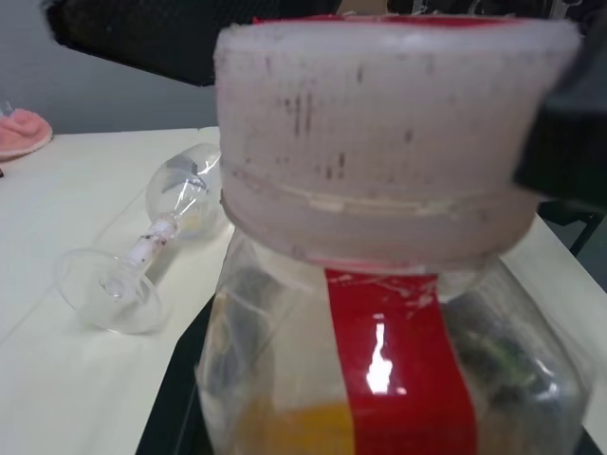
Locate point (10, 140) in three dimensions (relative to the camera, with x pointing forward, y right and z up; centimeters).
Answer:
(56.6, -45.3, 13.8)

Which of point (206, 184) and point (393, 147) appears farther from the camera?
point (206, 184)

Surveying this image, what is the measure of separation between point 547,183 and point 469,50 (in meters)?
0.035

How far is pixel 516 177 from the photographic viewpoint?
0.078 meters

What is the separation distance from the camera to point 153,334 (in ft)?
0.806

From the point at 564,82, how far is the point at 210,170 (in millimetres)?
275

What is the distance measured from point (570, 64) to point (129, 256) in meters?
0.250

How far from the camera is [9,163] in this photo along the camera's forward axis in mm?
541

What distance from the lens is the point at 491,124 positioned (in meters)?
0.065

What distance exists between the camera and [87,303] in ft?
0.792

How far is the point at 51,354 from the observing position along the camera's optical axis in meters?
0.238

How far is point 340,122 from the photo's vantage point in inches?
2.53

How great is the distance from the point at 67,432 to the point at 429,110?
0.232m

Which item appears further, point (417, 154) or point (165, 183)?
point (165, 183)

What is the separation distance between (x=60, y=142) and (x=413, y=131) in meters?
0.706

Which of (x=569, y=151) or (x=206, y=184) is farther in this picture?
(x=206, y=184)

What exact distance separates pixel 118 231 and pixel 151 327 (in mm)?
145

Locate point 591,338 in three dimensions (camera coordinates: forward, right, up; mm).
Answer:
(272, 211, -80)

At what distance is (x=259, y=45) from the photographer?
6.4 centimetres

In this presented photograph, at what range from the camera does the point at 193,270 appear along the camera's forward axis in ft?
0.966

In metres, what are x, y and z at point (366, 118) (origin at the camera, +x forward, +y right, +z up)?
(0.063, 0.010, 0.019)
